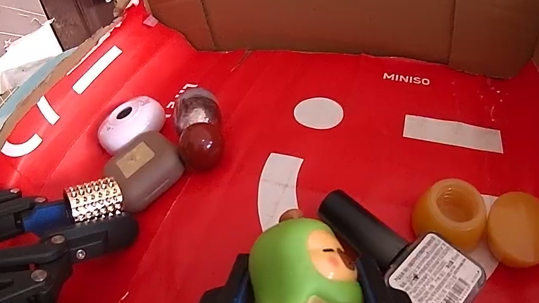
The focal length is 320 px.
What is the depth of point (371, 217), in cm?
13.2
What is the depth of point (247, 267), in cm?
10.6
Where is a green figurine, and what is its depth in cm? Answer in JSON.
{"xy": [302, 272], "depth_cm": 9.1}
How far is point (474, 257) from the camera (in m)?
0.127
